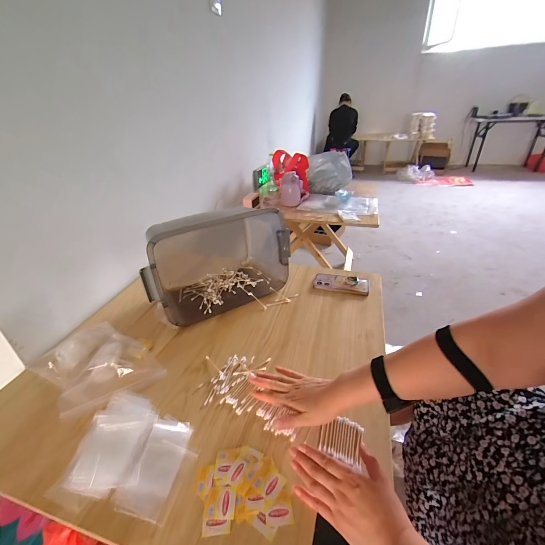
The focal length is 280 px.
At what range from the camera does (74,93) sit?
157.2 centimetres

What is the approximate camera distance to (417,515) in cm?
60.4

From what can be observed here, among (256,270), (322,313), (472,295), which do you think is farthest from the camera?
(472,295)

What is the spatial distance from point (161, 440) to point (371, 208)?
143.4 cm

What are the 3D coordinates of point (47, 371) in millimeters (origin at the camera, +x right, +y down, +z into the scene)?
(-470, 207, 594)

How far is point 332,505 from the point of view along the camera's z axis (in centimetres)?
38.7

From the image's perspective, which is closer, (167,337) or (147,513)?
(147,513)

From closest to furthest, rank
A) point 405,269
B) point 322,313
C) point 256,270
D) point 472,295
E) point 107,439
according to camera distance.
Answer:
point 107,439
point 322,313
point 256,270
point 472,295
point 405,269

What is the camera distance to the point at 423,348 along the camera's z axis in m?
0.390

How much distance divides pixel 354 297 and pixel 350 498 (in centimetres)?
51.1

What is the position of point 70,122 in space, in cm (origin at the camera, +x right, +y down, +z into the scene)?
(-113.0, -83.5, 158.4)

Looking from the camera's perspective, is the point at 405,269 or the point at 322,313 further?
the point at 405,269

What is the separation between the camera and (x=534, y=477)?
0.392 metres

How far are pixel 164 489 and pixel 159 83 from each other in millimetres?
1906

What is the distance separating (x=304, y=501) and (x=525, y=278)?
2.180 meters

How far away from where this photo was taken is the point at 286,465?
17.65 inches

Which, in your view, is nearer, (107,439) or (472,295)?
(107,439)

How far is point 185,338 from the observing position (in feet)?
2.311

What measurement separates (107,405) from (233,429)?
0.245 m

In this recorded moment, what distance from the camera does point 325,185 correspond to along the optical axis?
5.963 feet

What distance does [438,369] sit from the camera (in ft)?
1.195

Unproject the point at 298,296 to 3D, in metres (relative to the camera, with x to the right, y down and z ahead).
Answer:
(0.075, 0.070, 0.838)

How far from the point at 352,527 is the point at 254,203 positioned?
144.5 centimetres
